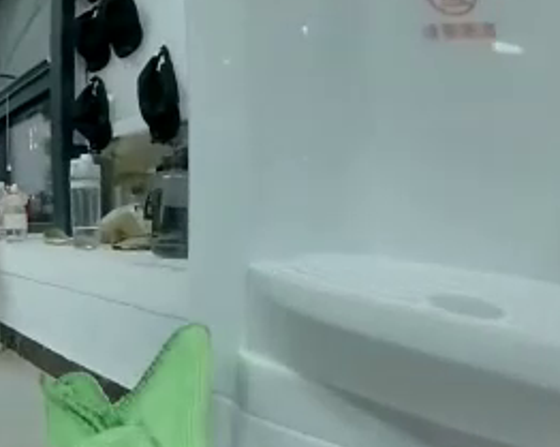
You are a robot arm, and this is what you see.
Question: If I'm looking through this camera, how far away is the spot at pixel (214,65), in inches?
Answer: 4.8 inches

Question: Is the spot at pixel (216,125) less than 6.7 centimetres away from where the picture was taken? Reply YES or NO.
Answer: NO

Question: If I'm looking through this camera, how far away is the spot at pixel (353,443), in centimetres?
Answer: 10.2 centimetres

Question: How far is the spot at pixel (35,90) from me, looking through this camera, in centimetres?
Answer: 110.3 centimetres

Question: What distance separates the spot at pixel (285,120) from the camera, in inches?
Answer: 5.1 inches

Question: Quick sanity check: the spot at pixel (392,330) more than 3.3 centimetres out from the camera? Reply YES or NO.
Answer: YES

